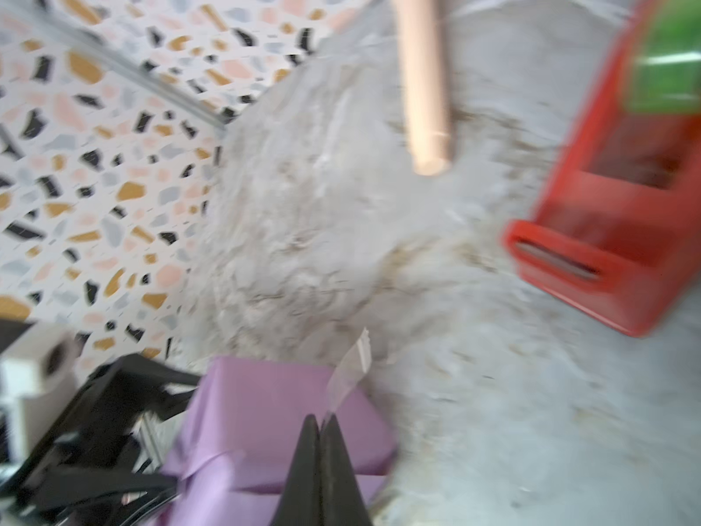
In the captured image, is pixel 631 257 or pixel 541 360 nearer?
pixel 631 257

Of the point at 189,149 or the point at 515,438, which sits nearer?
the point at 515,438

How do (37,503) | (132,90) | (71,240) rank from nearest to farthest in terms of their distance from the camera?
(37,503)
(71,240)
(132,90)

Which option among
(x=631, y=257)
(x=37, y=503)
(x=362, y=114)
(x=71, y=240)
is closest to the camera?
(x=631, y=257)

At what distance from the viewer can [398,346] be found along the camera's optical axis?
24.7 centimetres

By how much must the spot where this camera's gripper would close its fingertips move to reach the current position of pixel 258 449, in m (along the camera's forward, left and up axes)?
(0.058, 0.038, -0.042)

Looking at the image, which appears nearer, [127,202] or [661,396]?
[661,396]

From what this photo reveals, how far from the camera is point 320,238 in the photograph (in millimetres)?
355

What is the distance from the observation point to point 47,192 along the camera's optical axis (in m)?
0.552

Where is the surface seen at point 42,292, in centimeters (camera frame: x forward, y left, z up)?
(55.3, 64.8, -5.8)

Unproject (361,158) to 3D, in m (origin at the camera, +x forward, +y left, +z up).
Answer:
(0.334, -0.011, 0.110)

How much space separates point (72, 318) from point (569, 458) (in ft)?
2.754

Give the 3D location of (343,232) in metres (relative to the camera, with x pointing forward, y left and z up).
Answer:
(0.327, 0.009, 0.032)

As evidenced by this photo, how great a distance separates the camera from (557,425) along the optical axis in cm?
17.1

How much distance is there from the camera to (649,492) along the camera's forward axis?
145 mm

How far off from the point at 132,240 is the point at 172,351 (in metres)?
0.270

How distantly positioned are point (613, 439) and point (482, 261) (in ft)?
0.350

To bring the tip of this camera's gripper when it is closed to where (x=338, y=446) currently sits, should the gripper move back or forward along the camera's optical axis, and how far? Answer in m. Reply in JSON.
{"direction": "back", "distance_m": 0.017}

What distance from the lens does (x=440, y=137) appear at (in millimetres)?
241

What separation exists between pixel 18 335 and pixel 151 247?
614 mm

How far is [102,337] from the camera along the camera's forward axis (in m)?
0.626

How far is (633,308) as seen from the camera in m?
0.133

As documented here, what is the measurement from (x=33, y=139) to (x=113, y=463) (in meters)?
0.680

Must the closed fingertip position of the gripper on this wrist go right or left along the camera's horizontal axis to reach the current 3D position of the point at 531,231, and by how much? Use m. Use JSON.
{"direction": "right", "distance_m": 0.088}

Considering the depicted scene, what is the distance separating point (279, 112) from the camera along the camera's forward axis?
52.7 centimetres

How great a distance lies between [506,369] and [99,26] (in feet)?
2.816

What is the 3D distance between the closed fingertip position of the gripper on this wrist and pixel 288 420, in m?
0.099
